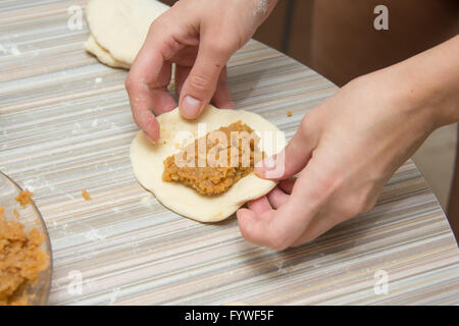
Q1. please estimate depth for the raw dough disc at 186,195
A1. Approximately 57.5 centimetres.

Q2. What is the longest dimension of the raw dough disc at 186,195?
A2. Approximately 12.0 centimetres.

